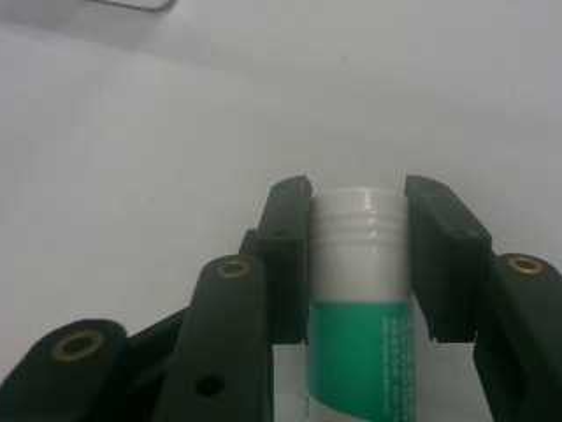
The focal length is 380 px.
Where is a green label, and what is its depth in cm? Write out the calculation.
Pixel: (359, 350)
Edge pixels: (308, 362), (413, 362)
Size in pixels = 413 - 308 = 105 px
Physical size ≈ 2.4 cm
Distance = focal length · physical size / size in pixels = 380 · 2.4 / 105 = 8.7 cm
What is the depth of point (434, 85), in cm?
15.0
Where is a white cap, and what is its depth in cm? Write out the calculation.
Pixel: (359, 232)
Edge pixels: (360, 189), (360, 301)
Size in pixels = 301 - 189 = 112 px
Physical size ≈ 2.6 cm
Distance = focal length · physical size / size in pixels = 380 · 2.6 / 112 = 8.8 cm
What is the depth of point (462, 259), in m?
0.07
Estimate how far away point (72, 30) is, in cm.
16.9
